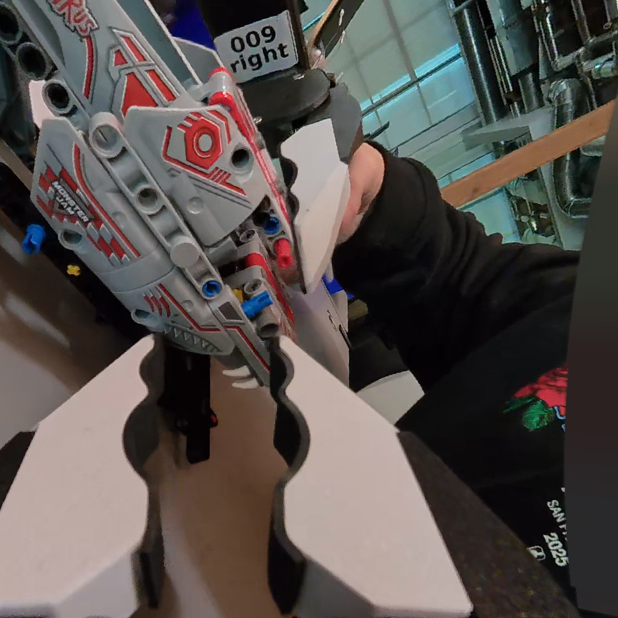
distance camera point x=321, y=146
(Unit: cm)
22.9 cm from the camera.

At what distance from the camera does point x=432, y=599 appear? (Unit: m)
Approximately 0.063 m.

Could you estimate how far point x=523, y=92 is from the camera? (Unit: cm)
Depth: 582.0 cm.

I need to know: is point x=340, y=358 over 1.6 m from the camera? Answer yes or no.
No

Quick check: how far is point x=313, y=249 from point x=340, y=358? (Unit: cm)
I'd say 47.9 cm.

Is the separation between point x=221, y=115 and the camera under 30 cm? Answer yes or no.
Yes

